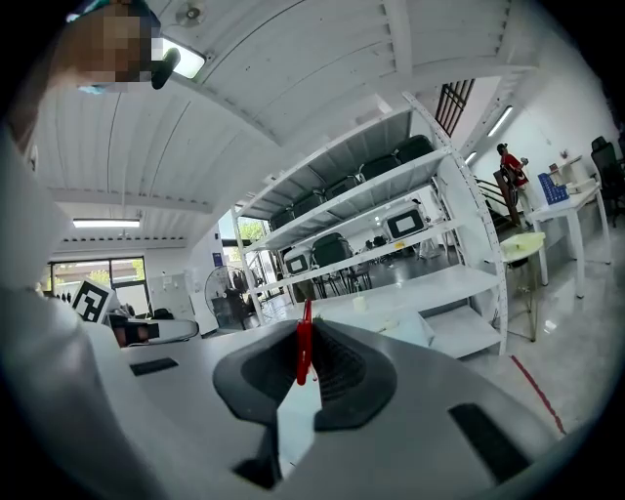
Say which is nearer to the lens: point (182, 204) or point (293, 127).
Point (293, 127).
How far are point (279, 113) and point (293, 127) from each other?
About 0.29 m.
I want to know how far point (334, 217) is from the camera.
About 1.40 m.
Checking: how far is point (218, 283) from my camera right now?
About 3.95 m.
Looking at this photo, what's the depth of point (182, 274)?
About 3.03 m.
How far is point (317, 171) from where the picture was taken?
About 1.30 m.
